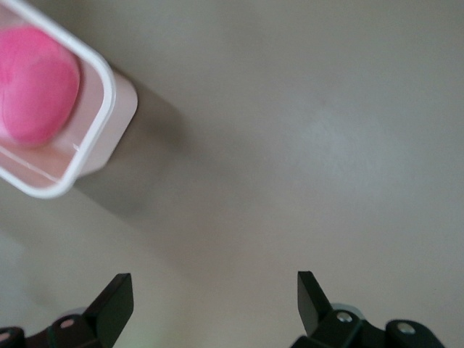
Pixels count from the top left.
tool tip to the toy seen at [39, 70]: 44cm
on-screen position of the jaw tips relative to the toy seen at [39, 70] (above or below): below
